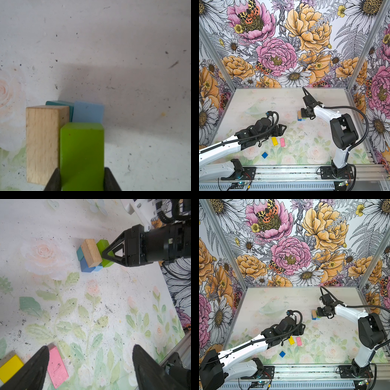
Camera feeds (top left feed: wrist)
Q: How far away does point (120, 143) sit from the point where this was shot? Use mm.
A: 148 millimeters
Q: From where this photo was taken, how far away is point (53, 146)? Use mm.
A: 94 millimeters
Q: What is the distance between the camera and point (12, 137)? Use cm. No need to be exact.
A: 16 centimeters
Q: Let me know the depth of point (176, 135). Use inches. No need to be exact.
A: 6 inches
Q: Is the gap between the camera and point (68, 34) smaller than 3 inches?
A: no
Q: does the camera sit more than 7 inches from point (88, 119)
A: no
